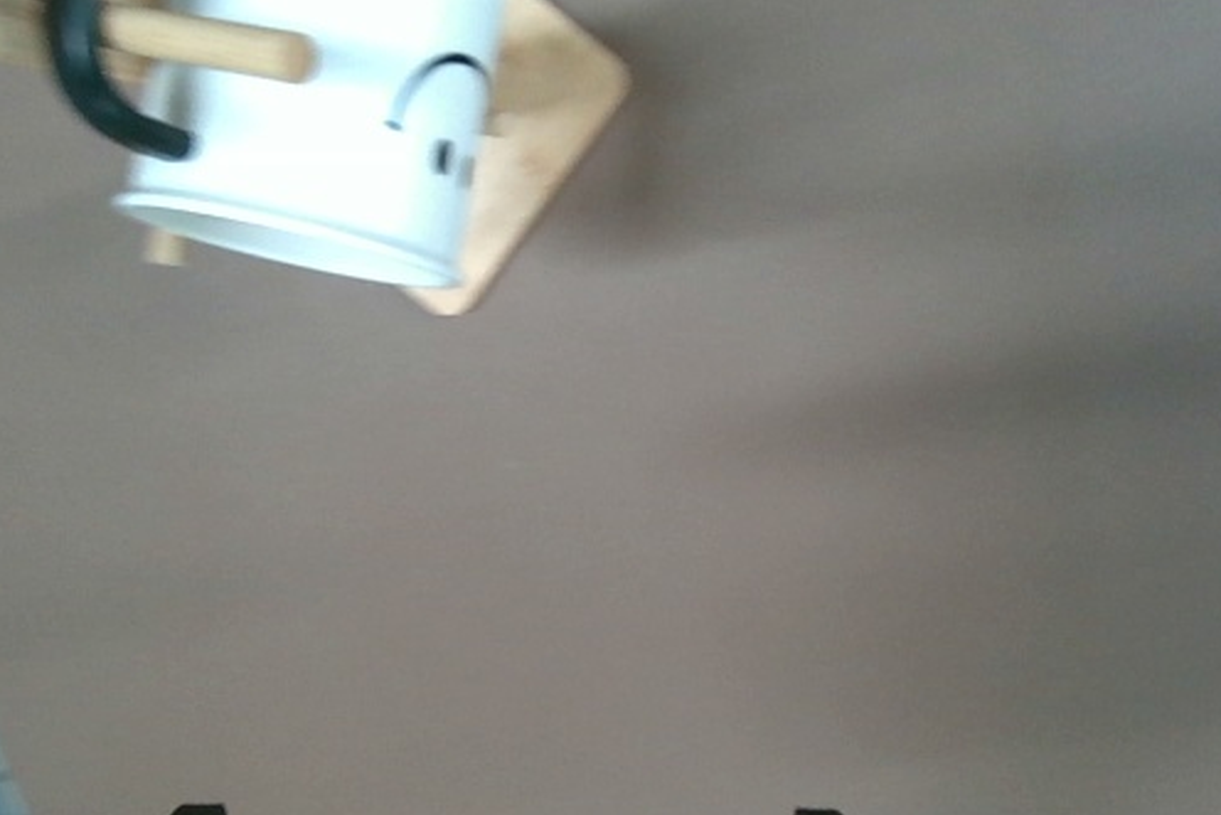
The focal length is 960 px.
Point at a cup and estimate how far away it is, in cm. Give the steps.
Location: (336, 171)
Endpoints: (55, 66), (487, 98)
Apparent size = √((487 - 55)² + (98 - 66)²) = 433 px
True size ≈ 10.7 cm
Distance from the camera = focal length × true size / apparent size = 960 × 10.7 / 433 = 23.7 cm
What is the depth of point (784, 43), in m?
0.467
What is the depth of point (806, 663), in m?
0.562
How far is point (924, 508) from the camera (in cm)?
52.1
